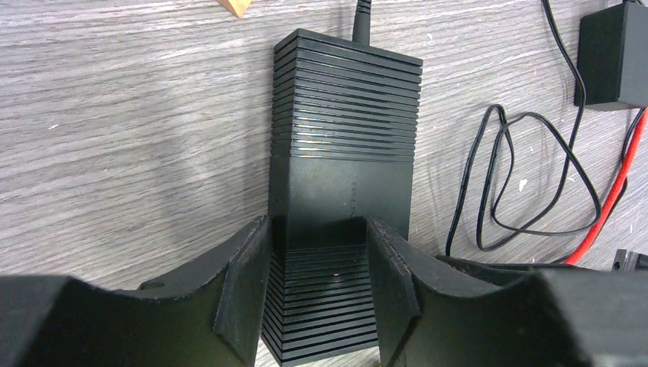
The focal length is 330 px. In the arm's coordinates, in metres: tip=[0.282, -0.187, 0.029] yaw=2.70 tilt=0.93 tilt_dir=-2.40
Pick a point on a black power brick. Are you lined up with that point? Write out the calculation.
Black power brick: at (613, 42)
Spot straight below the gripper: (318, 225)
Gap right in the picture ~ 0.231 m
Gap up in the picture ~ 0.119 m
Picture right, in the arm's axes = (cos(yaw), sin(yaw)) = (cos(2.70), sin(2.70)) = (-0.904, 0.427)
Picture up, in the arm's axes = (-sin(yaw), cos(yaw)) = (-0.427, -0.904)
Move = gap right * picture right + gap up * picture up = 0.231 * (-0.904, 0.427) + 0.119 * (-0.427, -0.904) = (-0.260, -0.009) m
New position = tip + move = (0.282, -0.187) + (-0.260, -0.009) = (0.022, -0.196) m
Distance to move = sqrt((-0.260)**2 + (-0.009)**2) = 0.260 m
Lined up (within 0.02 m)? 0.260 >= 0.02, so no
